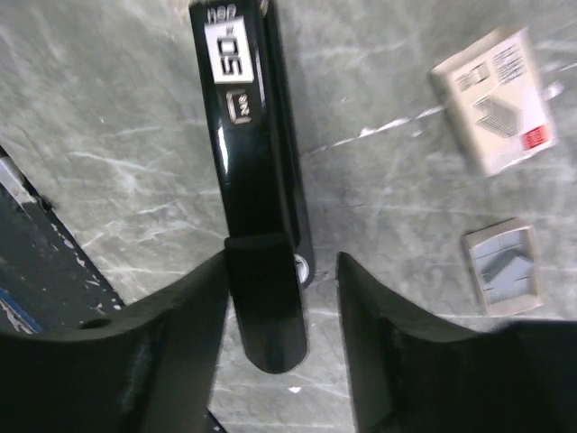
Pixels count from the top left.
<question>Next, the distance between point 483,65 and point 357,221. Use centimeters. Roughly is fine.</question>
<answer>That's roughly 9 centimeters.</answer>
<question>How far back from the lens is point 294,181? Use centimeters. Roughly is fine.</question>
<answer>I'd estimate 14 centimeters.</answer>
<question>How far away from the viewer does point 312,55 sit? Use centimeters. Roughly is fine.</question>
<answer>The depth is 15 centimeters.</answer>
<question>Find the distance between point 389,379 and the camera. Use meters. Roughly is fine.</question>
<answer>Depth: 0.06 meters.</answer>
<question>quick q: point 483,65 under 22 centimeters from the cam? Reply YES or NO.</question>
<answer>YES</answer>
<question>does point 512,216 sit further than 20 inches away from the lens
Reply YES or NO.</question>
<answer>NO</answer>
